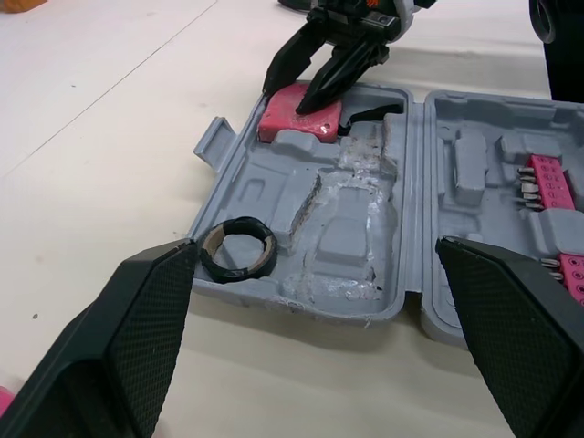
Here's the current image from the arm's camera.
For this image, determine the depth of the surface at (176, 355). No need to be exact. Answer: about 8 centimetres
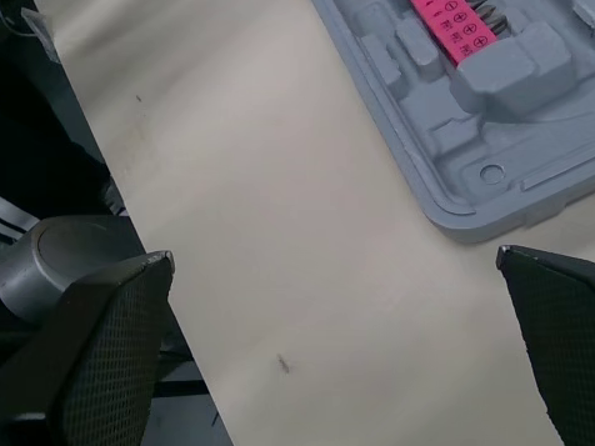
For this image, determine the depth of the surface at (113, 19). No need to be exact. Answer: about 34 centimetres
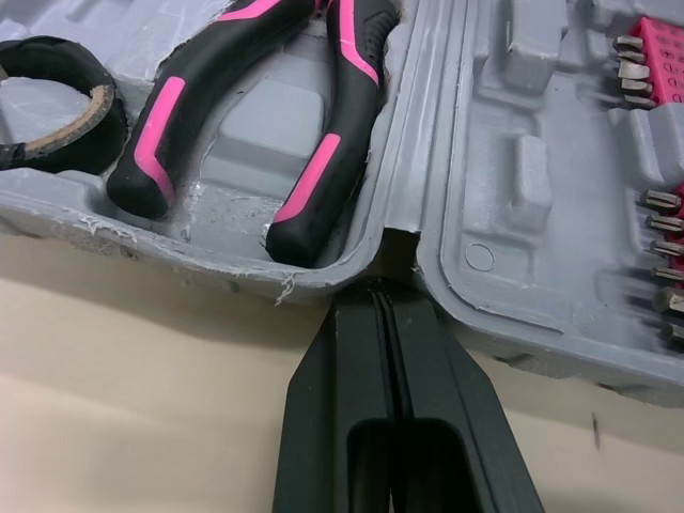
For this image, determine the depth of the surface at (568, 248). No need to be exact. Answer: about 10 centimetres
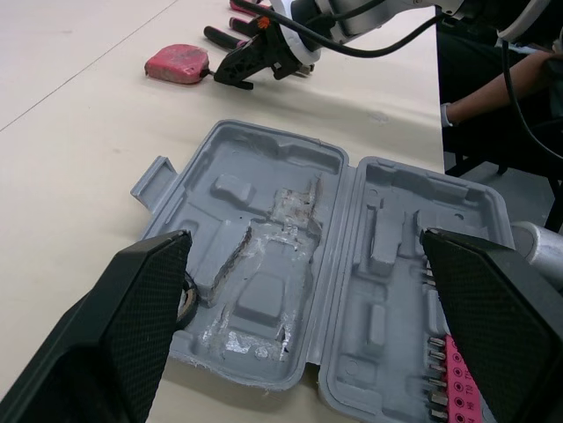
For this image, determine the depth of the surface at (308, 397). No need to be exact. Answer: about 19 centimetres
